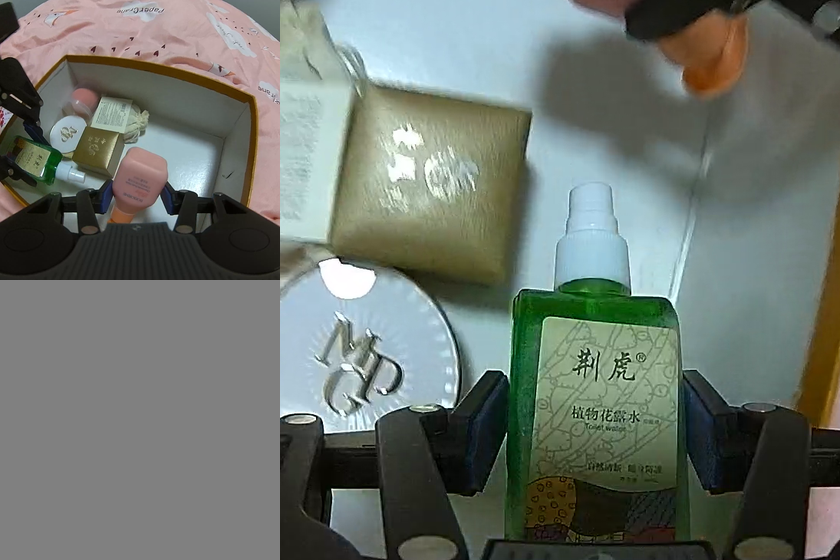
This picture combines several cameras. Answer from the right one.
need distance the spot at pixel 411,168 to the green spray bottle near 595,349 Around 7.4 cm
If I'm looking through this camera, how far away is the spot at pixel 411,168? Around 16.1 cm
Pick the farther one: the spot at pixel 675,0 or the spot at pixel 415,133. The spot at pixel 415,133
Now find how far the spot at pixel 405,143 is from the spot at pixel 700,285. Around 11.3 cm
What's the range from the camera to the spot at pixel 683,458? Around 13.3 cm
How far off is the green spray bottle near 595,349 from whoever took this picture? Around 14.1 cm
